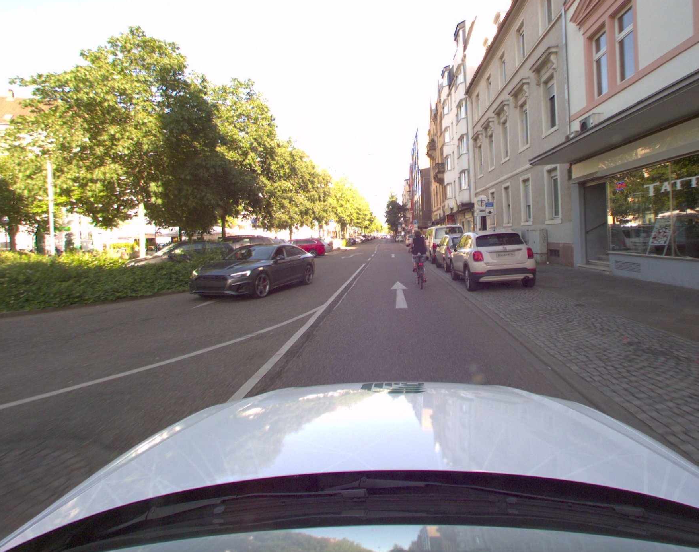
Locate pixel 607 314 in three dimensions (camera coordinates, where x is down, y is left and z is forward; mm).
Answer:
(641, -4327, 6154)

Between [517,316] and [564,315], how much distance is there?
779 millimetres

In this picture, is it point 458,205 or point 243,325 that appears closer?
point 243,325

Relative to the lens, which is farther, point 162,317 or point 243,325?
point 162,317

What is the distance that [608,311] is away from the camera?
6374 mm

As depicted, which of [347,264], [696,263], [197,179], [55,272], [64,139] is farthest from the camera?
[347,264]

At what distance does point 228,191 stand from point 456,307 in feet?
44.1

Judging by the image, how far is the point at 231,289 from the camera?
9747 millimetres

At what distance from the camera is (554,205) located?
14.7 m

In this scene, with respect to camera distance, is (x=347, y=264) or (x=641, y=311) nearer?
(x=641, y=311)

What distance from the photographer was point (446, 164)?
39219 millimetres

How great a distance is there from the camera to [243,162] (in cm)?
2420

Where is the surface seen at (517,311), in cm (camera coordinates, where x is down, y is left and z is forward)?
(66, -316, 702)

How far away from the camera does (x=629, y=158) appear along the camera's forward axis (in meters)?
8.97

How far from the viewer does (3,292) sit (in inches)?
366

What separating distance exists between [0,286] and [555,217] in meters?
16.9

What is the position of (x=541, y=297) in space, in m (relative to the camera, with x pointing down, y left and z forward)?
(0.47, -4.22, 8.13)

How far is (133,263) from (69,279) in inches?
78.5

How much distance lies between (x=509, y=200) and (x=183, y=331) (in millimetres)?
18331

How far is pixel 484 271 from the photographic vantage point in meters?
9.43

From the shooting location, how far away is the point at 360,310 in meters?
8.08

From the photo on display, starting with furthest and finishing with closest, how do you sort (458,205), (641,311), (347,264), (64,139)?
(458,205) > (347,264) > (64,139) > (641,311)

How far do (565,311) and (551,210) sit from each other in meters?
9.72
